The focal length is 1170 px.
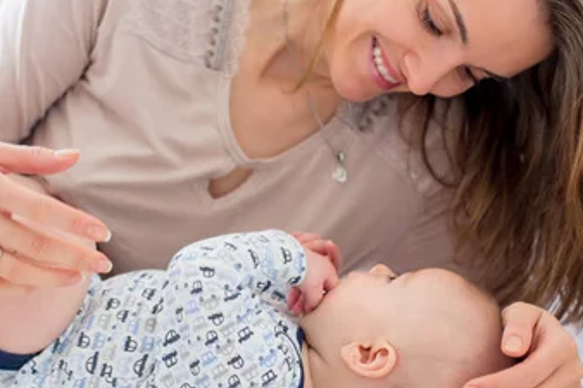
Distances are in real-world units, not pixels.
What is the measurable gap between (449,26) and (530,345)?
0.38m

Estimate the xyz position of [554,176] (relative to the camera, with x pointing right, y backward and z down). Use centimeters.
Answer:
(35, -158, -2)

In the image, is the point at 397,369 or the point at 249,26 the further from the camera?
the point at 249,26

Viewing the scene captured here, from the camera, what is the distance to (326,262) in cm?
134

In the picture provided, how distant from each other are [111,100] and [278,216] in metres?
0.28

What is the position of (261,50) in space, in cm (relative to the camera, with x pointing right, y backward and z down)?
(-4, -161, -20)

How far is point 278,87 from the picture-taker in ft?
5.31

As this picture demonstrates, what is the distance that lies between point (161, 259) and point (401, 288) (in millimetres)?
431

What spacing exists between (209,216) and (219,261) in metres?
0.32

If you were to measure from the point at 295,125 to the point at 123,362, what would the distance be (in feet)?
1.73

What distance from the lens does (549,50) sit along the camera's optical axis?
1.46 metres

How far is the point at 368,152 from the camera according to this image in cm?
164

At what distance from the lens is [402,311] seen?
1230 millimetres

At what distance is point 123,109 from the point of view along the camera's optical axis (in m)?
1.54

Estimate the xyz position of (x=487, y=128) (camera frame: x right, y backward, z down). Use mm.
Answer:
(272, -1651, -91)

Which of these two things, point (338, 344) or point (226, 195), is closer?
point (338, 344)

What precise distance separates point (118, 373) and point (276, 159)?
0.47 meters

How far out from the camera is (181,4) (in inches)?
61.9

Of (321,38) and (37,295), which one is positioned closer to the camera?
(37,295)

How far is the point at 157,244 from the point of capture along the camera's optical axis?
1.57m

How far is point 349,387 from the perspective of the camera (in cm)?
123
